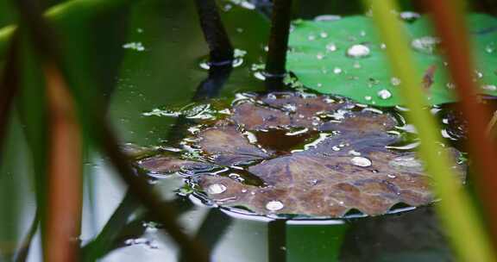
(1) Estimate the physical length of the brown leaf fragment at 307,159 from the picture.
Solution: 9.4 in end to end.
